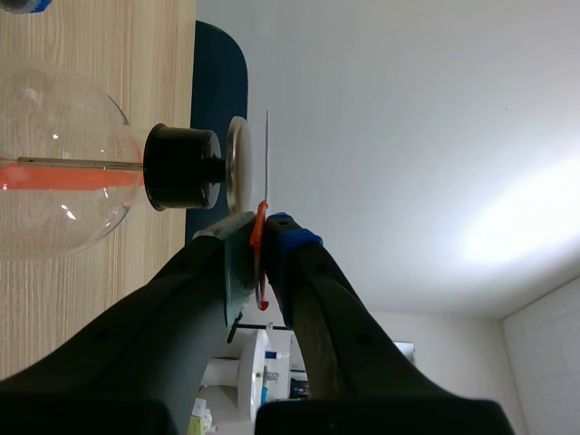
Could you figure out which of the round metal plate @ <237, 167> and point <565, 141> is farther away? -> Point <565, 141>
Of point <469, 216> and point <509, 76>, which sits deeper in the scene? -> Point <469, 216>
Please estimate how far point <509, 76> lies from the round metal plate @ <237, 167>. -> 1.17 m
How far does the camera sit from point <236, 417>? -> 2.12 m
